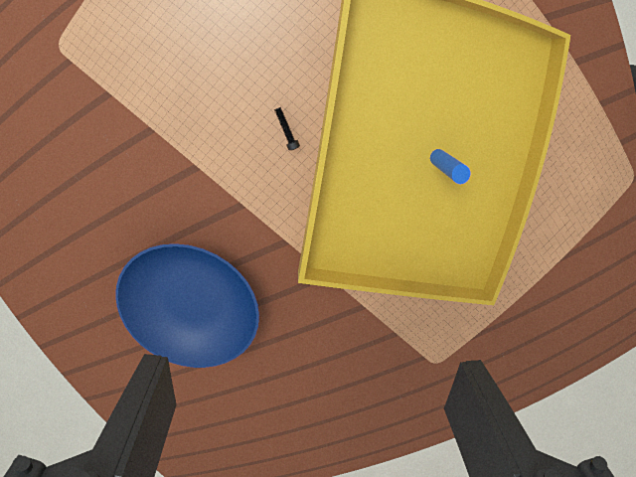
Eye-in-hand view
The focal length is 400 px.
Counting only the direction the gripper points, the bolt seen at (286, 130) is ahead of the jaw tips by 30.1 cm.
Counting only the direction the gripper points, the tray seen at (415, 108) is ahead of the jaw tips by 30.4 cm.
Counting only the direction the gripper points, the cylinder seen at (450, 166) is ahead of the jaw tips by 24.8 cm.
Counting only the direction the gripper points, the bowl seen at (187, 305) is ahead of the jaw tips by 31.4 cm.
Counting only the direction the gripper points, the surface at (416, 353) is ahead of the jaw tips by 31.5 cm.
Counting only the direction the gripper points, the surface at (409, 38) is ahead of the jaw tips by 30.2 cm.
